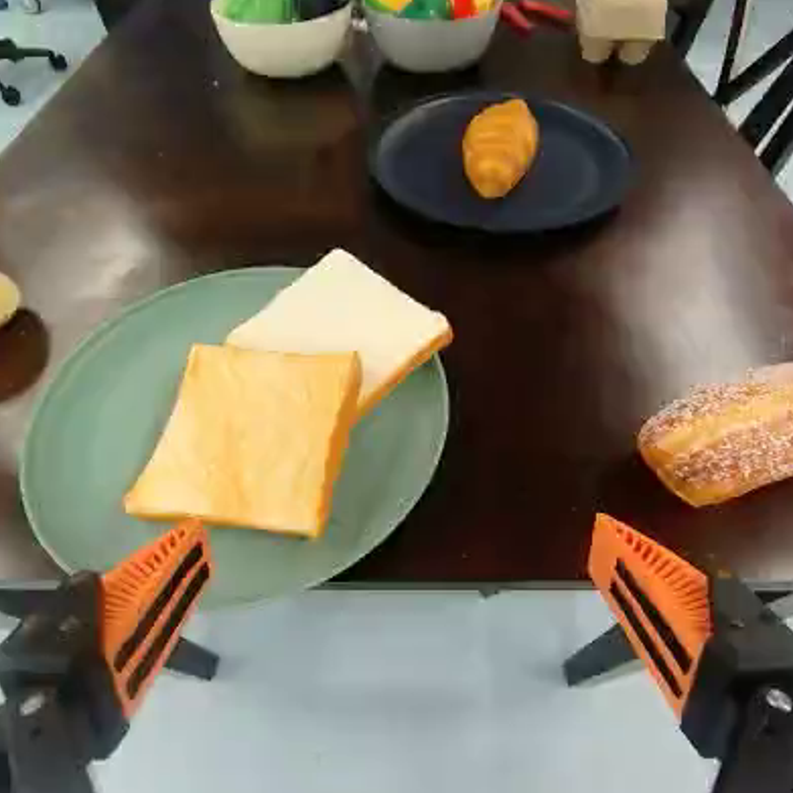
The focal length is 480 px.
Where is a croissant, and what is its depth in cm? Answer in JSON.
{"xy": [499, 147], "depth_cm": 41.8}
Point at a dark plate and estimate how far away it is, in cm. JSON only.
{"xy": [593, 185], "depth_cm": 44.5}
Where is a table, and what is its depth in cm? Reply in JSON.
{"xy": [544, 343], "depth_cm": 34.2}
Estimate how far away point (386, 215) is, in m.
0.430
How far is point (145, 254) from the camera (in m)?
0.405
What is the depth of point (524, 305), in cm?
36.3
